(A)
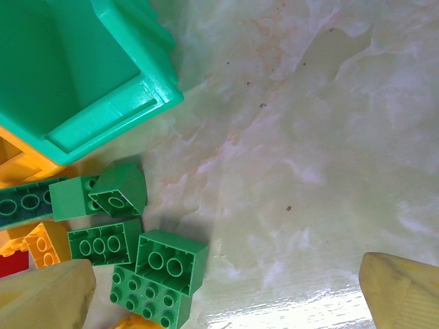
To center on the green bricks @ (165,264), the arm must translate left.
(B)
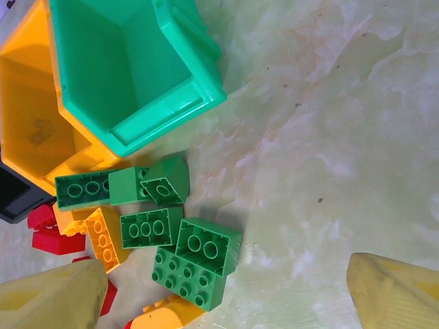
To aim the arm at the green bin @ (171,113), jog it 43 mm to the left and 19 mm up.
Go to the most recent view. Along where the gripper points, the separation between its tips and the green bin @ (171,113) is 146 mm.
